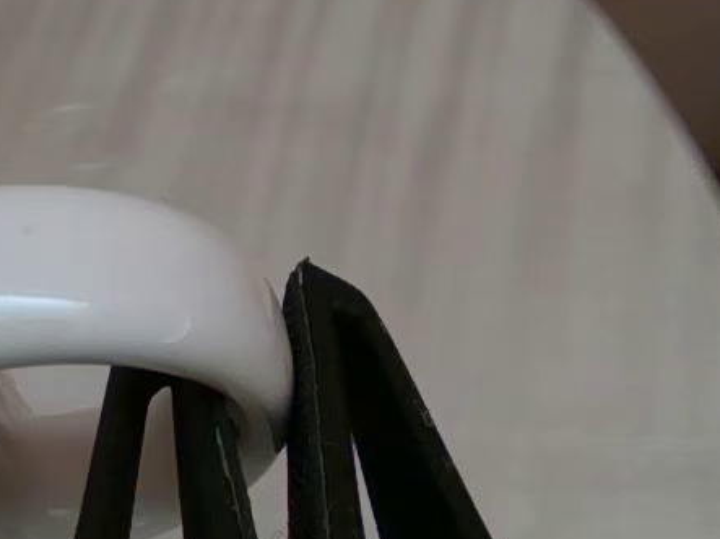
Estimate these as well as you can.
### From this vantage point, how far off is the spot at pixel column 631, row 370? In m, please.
0.224 m

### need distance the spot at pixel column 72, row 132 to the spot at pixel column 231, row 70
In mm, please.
41 mm

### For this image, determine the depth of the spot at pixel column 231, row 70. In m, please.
0.253 m

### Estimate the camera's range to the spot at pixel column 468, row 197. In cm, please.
24.1 cm

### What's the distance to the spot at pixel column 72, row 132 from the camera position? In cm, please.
24.1 cm

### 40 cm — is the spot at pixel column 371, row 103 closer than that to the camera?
yes

